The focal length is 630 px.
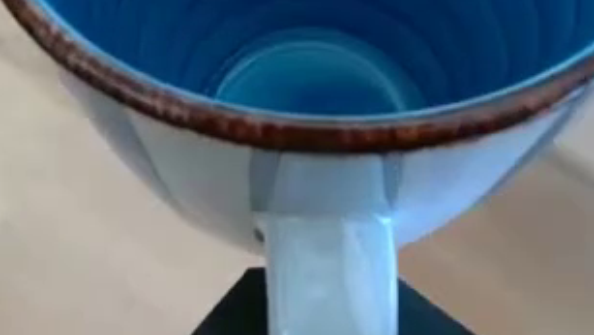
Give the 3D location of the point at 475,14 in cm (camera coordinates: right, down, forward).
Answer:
(3.4, -2.9, 12.4)

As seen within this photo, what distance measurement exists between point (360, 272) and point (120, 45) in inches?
2.57

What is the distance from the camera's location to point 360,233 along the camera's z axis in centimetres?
8.0

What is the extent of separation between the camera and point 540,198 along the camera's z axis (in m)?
0.41

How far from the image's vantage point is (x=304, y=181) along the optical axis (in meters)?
0.07

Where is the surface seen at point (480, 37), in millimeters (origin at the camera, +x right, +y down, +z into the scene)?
(35, -25, 124)

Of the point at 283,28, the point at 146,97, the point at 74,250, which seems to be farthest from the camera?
the point at 74,250

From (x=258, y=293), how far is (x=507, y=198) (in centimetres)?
33.8

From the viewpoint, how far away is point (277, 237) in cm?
7.9

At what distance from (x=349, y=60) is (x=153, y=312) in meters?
0.22

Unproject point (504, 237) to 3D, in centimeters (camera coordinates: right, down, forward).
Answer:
(12.4, 4.2, 38.8)

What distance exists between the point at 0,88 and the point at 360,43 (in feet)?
0.99

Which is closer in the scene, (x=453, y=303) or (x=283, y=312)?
(x=283, y=312)

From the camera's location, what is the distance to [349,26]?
0.15m

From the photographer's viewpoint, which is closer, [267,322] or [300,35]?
[267,322]

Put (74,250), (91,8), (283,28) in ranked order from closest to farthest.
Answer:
(91,8), (283,28), (74,250)

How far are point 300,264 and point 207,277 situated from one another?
0.913 feet

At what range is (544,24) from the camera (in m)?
0.11

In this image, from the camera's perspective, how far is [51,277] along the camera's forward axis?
332 millimetres

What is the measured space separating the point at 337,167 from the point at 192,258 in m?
0.30

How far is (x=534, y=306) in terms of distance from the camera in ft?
1.22

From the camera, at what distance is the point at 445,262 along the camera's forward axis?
375 mm

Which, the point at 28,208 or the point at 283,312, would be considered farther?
the point at 28,208
